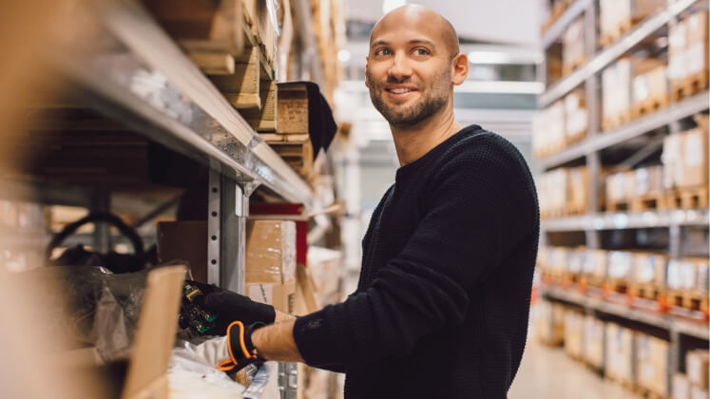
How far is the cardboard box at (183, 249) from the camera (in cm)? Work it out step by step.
Edge pixels: (198, 221), (198, 281)
Actual size ≈ 21.0 cm
Apparent size = 281 - 221 = 60 px
Focal length ≈ 590 px
Depth = focal length · actual size / apparent size = 590 · 21.0 / 60 = 206.5 cm
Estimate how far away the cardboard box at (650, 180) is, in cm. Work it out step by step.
Edge pixels: (648, 166), (648, 195)
Actual size ≈ 27.2 cm
Apparent size = 195 - 166 = 29 px
Depth = focal length · actual size / apparent size = 590 · 27.2 / 29 = 553.4 cm
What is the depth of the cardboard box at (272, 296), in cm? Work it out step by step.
Edge pixels: (245, 285), (291, 301)
Actual size ≈ 17.5 cm
Apparent size = √((291 - 245)² + (301 - 285)²) = 49 px
Depth = focal length · actual size / apparent size = 590 · 17.5 / 49 = 210.7 cm
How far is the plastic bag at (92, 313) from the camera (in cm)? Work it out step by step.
Edge pixels: (22, 272), (148, 272)
Actual size ≈ 28.9 cm
Apparent size = 148 - 22 = 126 px
Depth = focal length · actual size / apparent size = 590 · 28.9 / 126 = 135.3 cm
